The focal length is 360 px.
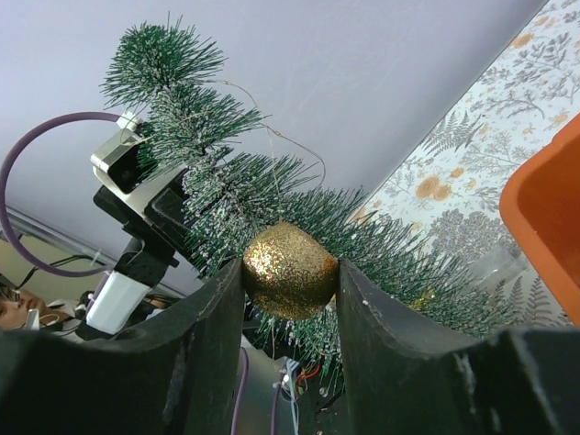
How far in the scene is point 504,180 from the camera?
478 mm

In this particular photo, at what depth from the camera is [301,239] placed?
139 millimetres

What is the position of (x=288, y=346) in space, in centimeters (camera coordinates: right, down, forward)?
(-0.2, 19.0, 52.7)

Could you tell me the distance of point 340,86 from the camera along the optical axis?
2.345 feet

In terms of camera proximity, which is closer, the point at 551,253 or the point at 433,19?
the point at 551,253

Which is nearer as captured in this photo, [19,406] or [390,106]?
[19,406]

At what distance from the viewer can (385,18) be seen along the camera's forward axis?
0.67 metres

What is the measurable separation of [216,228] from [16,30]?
26.56 inches

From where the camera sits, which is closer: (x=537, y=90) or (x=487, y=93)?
(x=537, y=90)

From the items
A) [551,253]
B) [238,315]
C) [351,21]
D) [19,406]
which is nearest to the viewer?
[19,406]

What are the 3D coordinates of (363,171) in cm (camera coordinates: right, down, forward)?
(16.4, -10.3, 79.7)

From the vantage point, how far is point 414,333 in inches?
2.88

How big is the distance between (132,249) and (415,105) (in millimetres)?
612

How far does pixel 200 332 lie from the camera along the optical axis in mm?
74

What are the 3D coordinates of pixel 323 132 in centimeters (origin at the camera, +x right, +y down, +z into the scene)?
(7.0, -17.7, 75.1)

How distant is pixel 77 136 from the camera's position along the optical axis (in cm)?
70.2

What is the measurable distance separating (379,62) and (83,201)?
0.67m

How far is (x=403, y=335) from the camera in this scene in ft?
0.23

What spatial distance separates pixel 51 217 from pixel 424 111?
824 mm

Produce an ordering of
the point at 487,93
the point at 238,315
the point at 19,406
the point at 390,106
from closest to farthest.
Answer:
the point at 19,406, the point at 238,315, the point at 487,93, the point at 390,106

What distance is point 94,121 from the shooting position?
69.5 cm

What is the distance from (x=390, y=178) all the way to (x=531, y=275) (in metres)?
0.37

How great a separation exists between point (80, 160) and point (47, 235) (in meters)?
0.18
